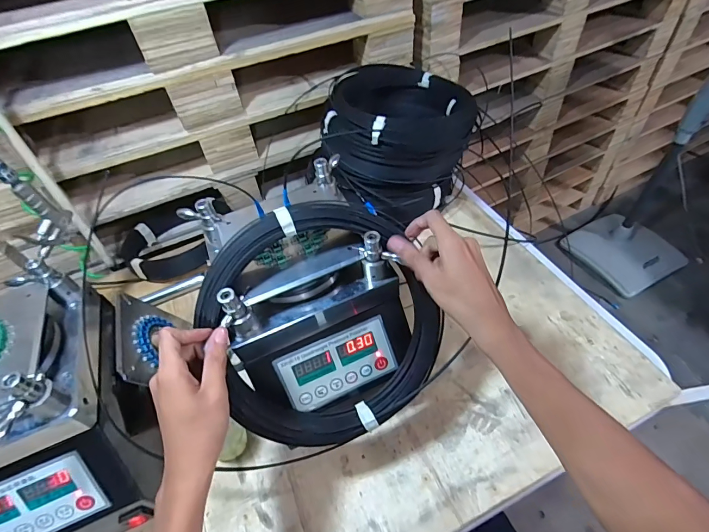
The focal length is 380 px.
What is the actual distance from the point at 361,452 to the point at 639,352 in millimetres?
479

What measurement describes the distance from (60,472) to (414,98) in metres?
0.900

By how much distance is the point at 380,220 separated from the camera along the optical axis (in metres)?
0.455

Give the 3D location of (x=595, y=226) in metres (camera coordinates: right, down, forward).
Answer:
(1.129, -0.185, 1.779)

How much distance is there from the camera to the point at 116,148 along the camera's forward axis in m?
0.821

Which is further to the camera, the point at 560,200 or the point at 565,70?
the point at 560,200

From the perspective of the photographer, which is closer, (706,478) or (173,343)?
(173,343)

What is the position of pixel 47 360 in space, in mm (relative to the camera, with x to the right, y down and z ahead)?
(-357, 110, 442)

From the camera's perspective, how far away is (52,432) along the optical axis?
0.417 m

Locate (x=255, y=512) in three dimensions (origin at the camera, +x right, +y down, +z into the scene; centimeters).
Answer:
(-14.1, 35.1, 54.0)

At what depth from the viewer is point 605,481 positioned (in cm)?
32.4

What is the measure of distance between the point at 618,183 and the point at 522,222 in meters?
0.669

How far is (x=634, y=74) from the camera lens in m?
1.350

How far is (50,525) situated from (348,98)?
79.7cm

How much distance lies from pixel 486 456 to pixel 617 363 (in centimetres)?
27.0

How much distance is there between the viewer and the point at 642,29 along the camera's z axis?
1264 mm

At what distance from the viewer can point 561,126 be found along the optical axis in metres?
1.367

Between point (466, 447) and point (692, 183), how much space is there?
6.802ft

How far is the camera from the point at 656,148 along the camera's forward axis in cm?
176.7

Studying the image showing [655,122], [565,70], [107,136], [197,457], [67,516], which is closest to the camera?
[197,457]

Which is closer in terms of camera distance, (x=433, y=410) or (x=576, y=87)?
(x=433, y=410)

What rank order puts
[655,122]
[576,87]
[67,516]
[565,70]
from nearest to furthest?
[67,516]
[565,70]
[576,87]
[655,122]

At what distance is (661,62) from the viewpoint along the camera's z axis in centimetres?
134.9
